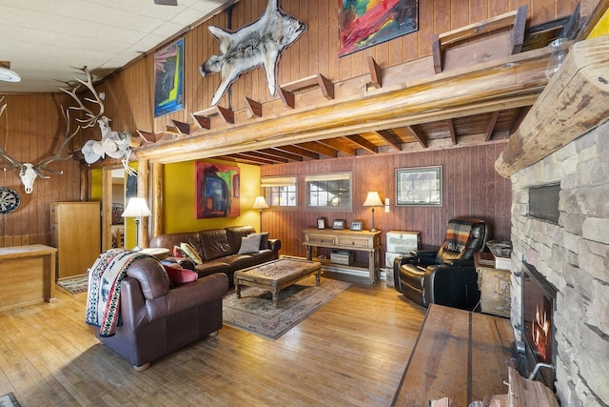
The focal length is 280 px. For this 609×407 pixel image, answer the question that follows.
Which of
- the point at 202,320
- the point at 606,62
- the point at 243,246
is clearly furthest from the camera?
the point at 243,246

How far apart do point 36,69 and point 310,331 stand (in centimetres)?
528

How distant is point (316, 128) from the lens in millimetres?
2809

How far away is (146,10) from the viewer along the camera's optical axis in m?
3.19

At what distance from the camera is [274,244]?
5.48m

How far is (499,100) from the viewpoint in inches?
77.7

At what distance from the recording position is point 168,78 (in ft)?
13.5

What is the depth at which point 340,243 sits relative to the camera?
16.7 feet

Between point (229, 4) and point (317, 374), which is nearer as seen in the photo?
point (317, 374)

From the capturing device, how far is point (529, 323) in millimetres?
1770

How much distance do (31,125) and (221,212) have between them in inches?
143

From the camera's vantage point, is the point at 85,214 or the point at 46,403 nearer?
the point at 46,403

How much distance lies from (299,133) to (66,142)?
4.37 meters

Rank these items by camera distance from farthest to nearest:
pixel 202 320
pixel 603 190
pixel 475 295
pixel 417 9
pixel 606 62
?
pixel 475 295
pixel 202 320
pixel 417 9
pixel 603 190
pixel 606 62

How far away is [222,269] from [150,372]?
80.6 inches

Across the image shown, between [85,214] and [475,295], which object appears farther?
[85,214]

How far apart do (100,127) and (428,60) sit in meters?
5.47

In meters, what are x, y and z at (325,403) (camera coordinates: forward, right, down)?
(1.94, 0.15, 1.40)

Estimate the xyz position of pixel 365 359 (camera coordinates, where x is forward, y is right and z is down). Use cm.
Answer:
(245, 54, 138)

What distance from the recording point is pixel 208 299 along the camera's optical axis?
8.87ft

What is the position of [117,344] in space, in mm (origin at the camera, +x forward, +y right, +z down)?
(2467, -1666, 1255)

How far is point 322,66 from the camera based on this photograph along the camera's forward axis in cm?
271

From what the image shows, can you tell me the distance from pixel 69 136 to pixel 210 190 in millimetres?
2605
